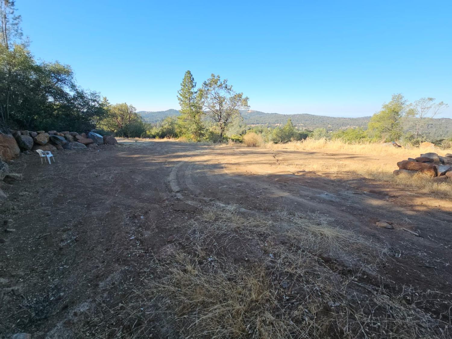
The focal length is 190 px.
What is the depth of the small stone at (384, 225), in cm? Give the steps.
Endpoints: (375, 223), (393, 226)
True size ≈ 28.0 cm
Size in pixels = √((393 − 375)² + (226 − 223)²) = 18 px
Distance from the camera = focal length × true size ÷ size in pixels = 190 × 28.0 ÷ 18 = 295.6 cm
